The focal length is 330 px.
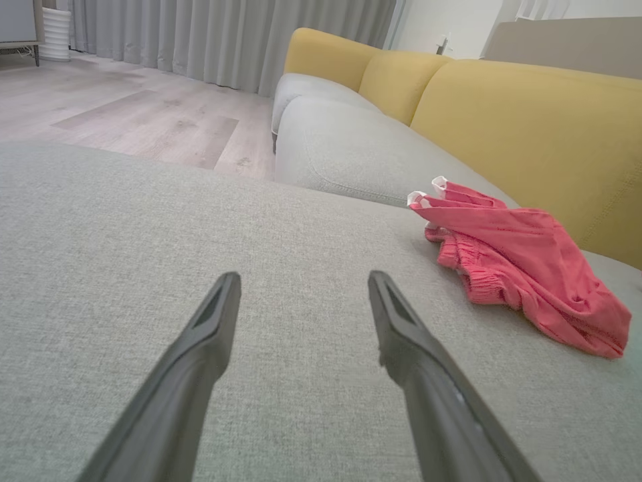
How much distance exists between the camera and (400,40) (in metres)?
2.94

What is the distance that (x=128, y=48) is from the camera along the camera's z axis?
123.12 inches

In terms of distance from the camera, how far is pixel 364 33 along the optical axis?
3.39 m

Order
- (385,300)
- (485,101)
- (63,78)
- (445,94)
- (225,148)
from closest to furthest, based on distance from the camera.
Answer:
(385,300)
(485,101)
(445,94)
(225,148)
(63,78)

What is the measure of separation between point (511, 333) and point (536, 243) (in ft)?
0.27

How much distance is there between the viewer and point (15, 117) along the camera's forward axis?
52.77 inches

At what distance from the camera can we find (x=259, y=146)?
1852mm

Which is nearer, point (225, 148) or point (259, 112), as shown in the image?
point (225, 148)

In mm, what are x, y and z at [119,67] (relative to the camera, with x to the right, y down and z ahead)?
(-1785, -1538, 2819)

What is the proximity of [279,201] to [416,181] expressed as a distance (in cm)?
42.8

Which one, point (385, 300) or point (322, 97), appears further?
point (322, 97)

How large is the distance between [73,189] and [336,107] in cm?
114.9

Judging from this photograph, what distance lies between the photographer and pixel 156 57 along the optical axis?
3202mm

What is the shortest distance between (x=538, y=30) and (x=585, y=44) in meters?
0.30

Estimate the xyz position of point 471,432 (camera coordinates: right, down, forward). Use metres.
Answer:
(0.028, 0.036, 0.060)

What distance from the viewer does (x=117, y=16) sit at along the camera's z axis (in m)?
2.98

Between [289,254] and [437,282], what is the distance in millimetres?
134

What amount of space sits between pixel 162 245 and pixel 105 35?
395.1 cm

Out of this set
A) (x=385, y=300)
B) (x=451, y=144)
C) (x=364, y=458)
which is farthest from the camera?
(x=451, y=144)

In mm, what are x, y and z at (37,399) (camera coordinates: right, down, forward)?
(-128, 71, 133)

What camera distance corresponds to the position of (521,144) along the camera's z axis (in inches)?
36.93

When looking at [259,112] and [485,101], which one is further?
[259,112]

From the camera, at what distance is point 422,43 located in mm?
2521
